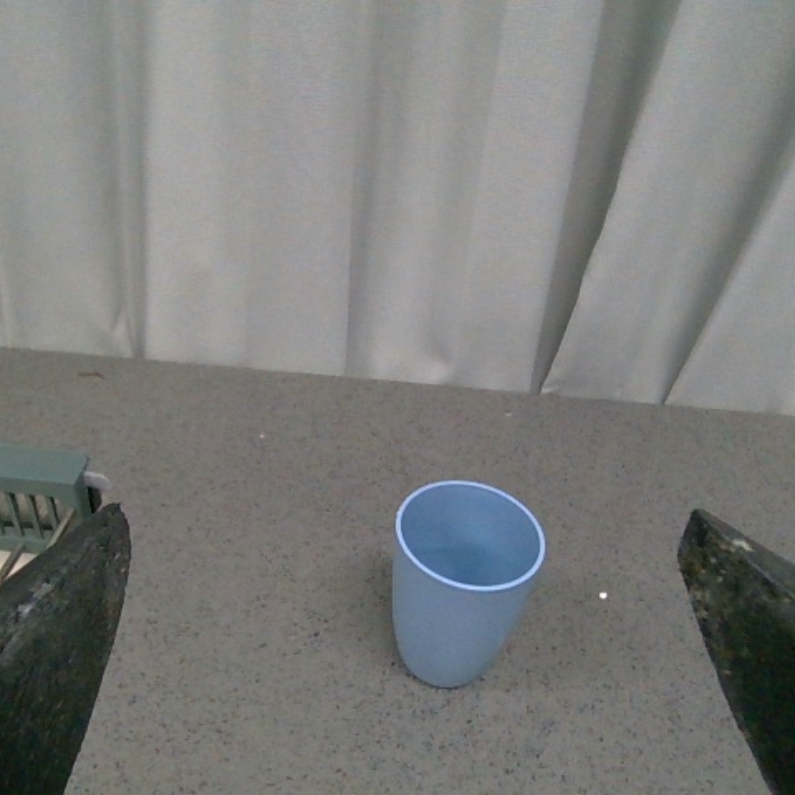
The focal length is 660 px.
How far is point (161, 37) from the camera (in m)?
0.51
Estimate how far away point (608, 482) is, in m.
0.55
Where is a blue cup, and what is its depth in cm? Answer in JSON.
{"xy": [469, 545], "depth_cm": 39.5}
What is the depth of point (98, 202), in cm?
60.1
